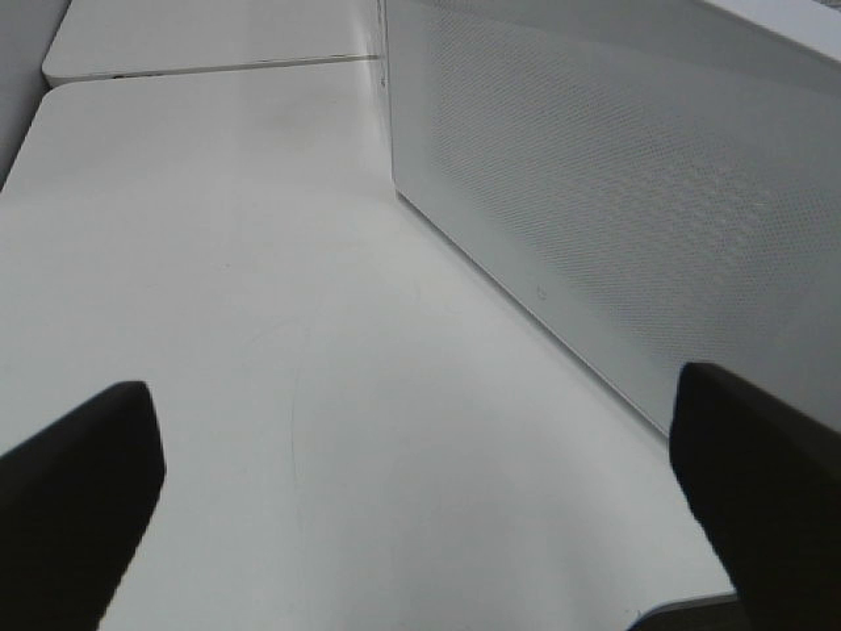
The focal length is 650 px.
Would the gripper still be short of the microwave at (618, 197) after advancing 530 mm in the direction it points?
Nope.
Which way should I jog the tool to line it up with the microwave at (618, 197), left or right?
Right, I think.
